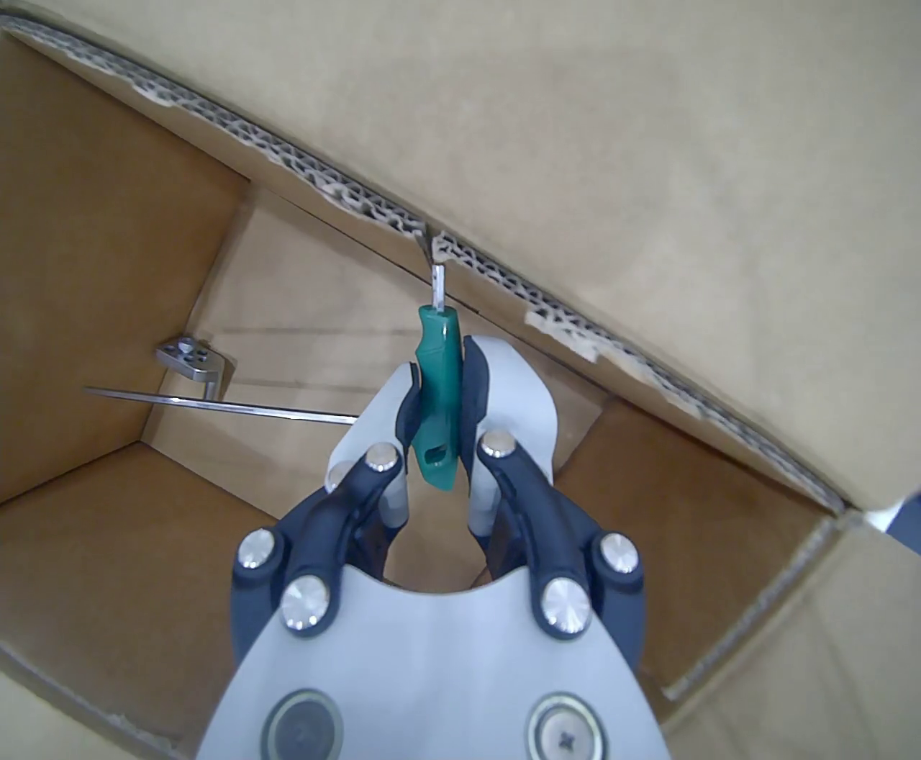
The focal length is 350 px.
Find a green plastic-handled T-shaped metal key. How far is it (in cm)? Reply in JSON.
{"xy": [439, 389], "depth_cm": 11.9}
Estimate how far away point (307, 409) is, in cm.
25.3
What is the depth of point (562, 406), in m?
0.249
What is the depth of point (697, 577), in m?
0.125
